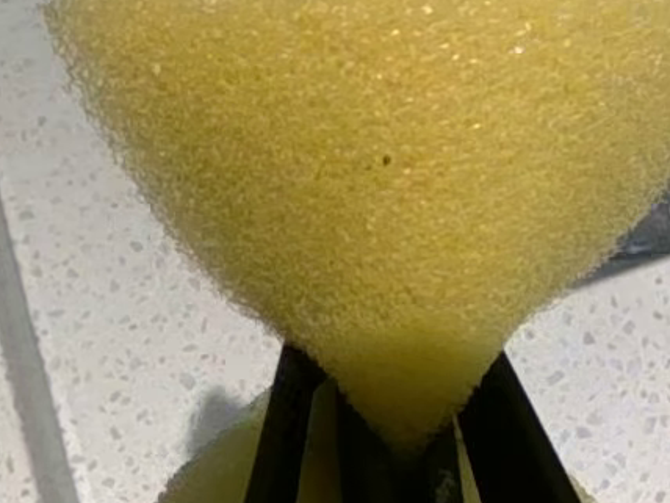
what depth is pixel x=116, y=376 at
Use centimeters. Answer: About 33.9 centimeters from the camera.
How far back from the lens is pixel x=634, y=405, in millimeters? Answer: Roughly 328 millimeters.
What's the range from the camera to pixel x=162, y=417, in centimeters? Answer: 33.3 centimeters from the camera.
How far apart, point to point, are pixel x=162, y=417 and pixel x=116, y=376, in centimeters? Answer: About 2.1 centimeters.
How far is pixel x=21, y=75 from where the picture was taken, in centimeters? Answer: Estimated at 38.3 centimeters.
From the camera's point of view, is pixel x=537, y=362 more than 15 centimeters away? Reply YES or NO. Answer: YES.
